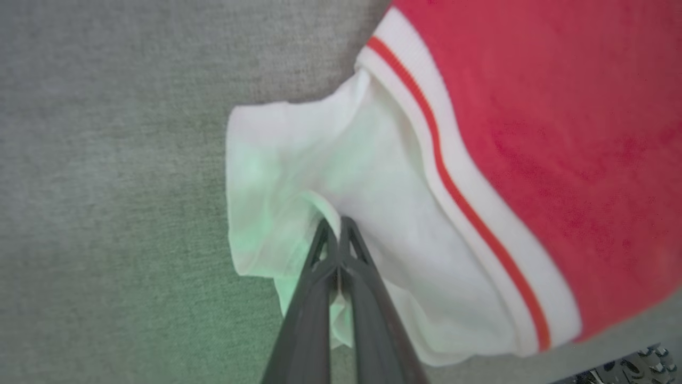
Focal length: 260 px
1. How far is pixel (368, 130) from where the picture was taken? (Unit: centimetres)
9.5 cm.
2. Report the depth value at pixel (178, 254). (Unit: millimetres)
91 mm.
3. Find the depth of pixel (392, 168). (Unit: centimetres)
9.8 cm.
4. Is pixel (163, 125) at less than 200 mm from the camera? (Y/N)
Y.
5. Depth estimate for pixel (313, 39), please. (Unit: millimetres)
87 mm.
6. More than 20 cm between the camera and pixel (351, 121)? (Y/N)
N.
